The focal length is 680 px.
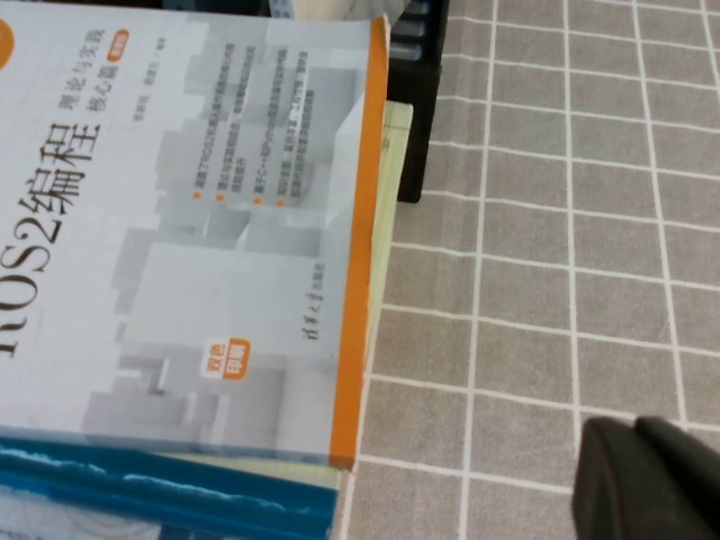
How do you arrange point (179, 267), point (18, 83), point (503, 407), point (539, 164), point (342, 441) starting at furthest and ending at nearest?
point (539, 164)
point (503, 407)
point (18, 83)
point (179, 267)
point (342, 441)

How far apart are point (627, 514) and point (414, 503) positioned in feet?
0.702

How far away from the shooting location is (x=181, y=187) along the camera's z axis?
9.95 inches

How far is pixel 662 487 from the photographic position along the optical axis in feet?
0.296

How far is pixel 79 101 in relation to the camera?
0.271 m

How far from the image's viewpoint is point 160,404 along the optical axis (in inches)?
8.30

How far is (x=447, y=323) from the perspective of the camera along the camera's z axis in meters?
0.338

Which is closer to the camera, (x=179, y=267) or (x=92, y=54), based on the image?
(x=179, y=267)

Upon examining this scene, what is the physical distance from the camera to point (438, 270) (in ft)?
1.165

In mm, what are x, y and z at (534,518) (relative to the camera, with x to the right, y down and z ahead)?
(74, 98, 289)

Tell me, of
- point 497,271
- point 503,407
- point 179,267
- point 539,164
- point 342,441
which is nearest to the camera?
point 342,441

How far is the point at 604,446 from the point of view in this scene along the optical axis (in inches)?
4.11

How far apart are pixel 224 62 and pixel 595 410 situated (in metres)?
0.225

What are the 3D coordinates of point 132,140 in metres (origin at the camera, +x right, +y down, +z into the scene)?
(-0.086, -0.055, 0.262)

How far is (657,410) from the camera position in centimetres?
31.8

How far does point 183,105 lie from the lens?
27.2cm

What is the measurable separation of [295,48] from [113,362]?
0.498 ft

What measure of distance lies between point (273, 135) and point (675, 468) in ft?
0.674

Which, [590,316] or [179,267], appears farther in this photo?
[590,316]

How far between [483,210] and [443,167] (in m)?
0.038

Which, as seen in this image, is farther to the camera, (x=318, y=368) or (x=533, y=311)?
(x=533, y=311)

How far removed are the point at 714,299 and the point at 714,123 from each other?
13.3cm

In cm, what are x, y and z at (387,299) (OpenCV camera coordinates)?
(1.5, 0.8, 34.4)
